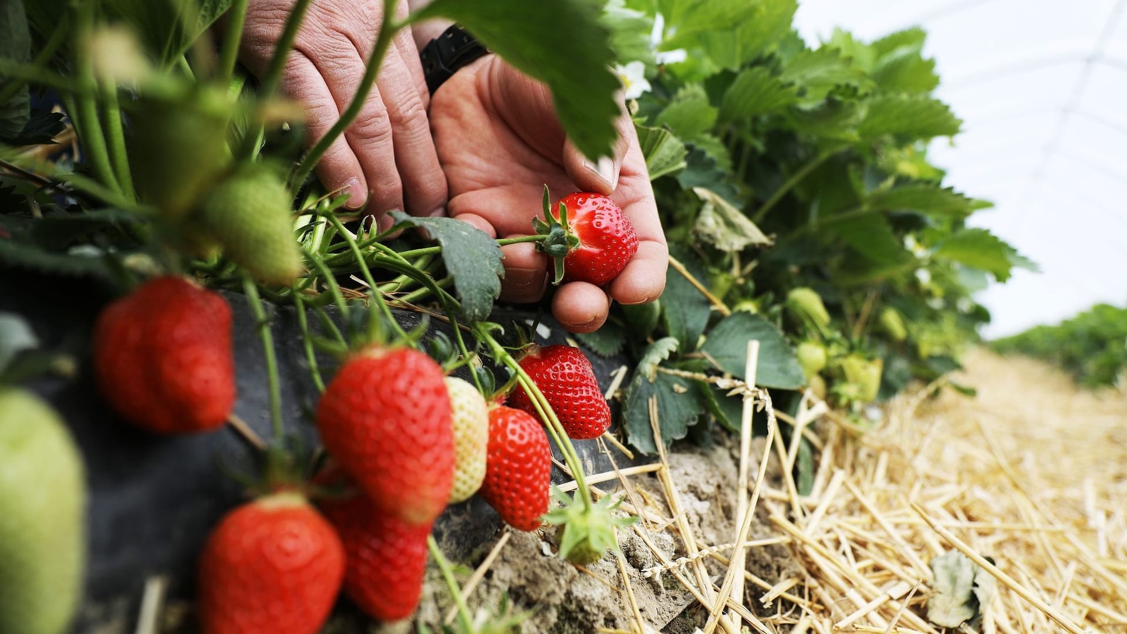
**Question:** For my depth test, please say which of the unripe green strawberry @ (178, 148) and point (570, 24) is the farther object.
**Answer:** point (570, 24)

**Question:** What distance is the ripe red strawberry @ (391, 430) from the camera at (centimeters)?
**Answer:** Around 18.7 centimeters.

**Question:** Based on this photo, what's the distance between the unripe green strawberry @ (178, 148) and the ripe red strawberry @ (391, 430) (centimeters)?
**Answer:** Somewhere around 7.7 centimeters.

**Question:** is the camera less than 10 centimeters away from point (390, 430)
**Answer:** No

